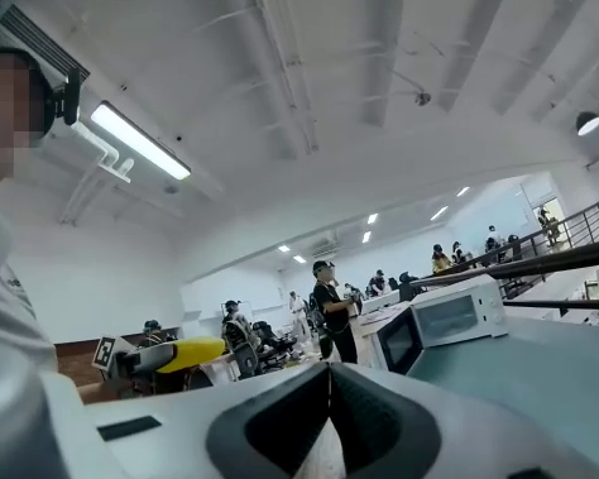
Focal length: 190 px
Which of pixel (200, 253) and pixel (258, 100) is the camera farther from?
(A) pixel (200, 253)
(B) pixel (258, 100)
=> (A) pixel (200, 253)
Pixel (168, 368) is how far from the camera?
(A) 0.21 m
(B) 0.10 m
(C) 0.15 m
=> (A) 0.21 m
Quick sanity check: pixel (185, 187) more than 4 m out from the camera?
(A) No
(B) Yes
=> (A) No
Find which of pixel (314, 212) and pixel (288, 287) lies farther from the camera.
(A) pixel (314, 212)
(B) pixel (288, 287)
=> (B) pixel (288, 287)
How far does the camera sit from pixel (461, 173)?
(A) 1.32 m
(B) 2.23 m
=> (B) 2.23 m
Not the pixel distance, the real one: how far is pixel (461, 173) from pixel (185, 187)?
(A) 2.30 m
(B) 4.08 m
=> (B) 4.08 m
